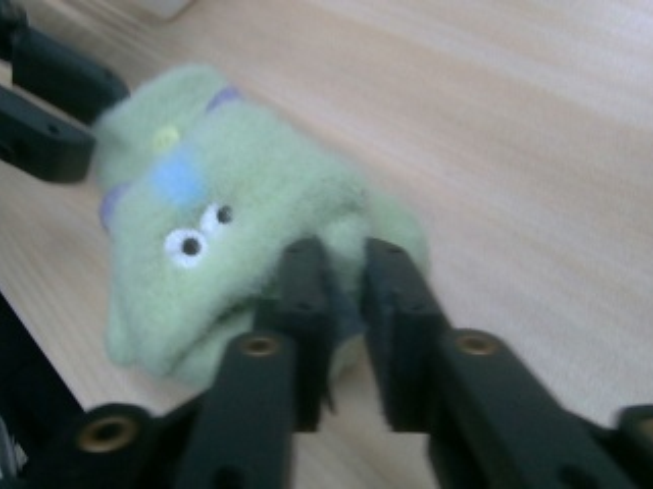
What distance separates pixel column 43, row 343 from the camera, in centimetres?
16.3 centimetres, roughly.
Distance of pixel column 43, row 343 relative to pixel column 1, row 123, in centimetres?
Best guess: 8.4 centimetres.
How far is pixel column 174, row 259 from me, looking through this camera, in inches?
About 4.2 inches.
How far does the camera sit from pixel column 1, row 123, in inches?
That's 5.0 inches.
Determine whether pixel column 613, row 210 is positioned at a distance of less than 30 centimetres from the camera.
Yes
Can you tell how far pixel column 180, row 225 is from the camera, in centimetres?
Its depth is about 11.8 centimetres.
